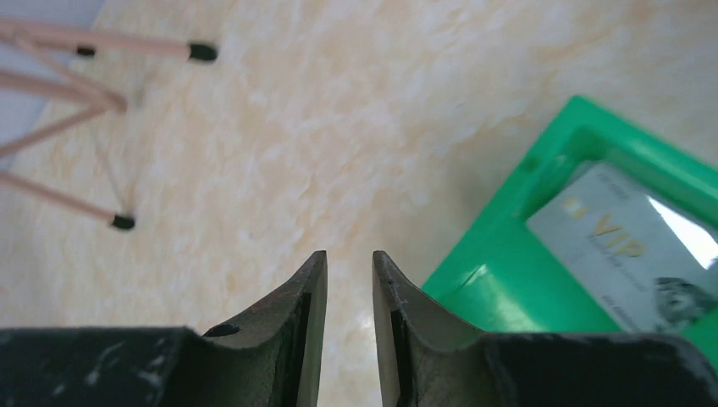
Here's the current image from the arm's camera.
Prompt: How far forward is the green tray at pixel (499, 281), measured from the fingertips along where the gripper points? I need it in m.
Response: 0.038m

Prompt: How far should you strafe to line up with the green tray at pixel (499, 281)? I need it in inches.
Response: 3.9in right

